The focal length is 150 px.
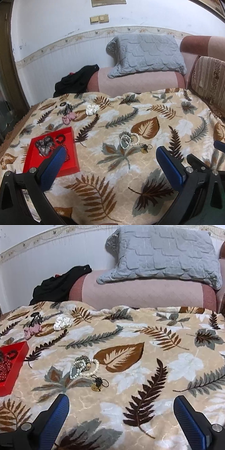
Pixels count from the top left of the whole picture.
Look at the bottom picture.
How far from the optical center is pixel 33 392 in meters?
0.320

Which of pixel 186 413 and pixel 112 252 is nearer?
pixel 186 413

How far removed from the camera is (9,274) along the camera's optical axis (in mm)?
1021

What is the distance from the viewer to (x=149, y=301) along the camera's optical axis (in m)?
0.700

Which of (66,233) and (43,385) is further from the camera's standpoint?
(66,233)

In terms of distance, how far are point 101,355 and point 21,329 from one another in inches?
19.32

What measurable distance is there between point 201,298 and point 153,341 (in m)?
0.418

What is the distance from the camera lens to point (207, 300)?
64.5 centimetres

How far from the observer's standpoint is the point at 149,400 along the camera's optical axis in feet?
0.921

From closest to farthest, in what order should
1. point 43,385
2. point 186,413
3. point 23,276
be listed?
1. point 186,413
2. point 43,385
3. point 23,276

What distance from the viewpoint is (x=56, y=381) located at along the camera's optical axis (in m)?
0.357

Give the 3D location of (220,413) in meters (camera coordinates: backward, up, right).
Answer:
(-0.217, -0.151, 0.225)

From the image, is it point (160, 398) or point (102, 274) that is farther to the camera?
point (102, 274)

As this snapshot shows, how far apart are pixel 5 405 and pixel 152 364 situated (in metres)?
0.407

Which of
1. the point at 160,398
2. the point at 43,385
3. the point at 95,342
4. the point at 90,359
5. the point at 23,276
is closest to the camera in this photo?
the point at 160,398

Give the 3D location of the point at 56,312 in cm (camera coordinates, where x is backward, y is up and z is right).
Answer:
(-75.6, 13.7, -29.9)

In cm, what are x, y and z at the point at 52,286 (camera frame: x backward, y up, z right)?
(-85.2, 32.8, -37.7)

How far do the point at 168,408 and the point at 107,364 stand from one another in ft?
0.685

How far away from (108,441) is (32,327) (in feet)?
1.818

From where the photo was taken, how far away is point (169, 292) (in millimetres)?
673

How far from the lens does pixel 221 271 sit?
2.032 feet

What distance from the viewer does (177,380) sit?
1.066 feet

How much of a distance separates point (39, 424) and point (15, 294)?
142.8 cm
